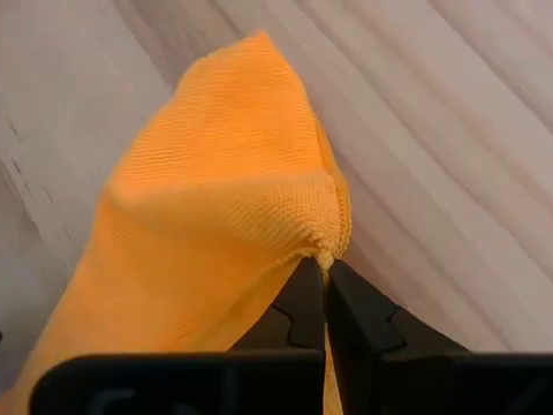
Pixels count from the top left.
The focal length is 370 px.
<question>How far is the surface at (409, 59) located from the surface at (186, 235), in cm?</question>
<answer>Around 15.2 cm</answer>
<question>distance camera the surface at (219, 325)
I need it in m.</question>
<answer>Around 0.167 m</answer>
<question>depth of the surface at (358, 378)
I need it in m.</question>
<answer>Around 0.071 m</answer>
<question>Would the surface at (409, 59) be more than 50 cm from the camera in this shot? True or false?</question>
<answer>False</answer>
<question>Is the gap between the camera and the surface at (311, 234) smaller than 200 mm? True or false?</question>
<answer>True</answer>
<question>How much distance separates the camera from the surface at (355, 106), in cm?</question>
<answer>Around 20.3 cm</answer>
